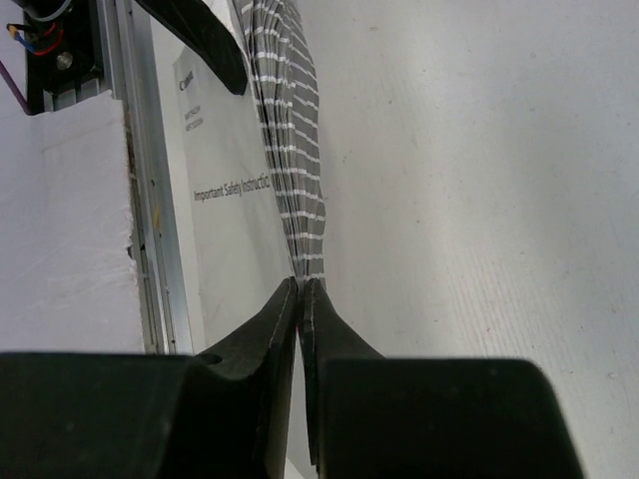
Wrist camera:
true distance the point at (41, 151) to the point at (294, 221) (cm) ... 38.6
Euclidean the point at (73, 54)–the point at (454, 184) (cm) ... 39.8
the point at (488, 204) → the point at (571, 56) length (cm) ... 11.7
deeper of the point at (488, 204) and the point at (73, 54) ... point at (73, 54)
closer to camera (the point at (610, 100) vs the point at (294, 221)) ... point at (294, 221)
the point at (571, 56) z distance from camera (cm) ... 26.6
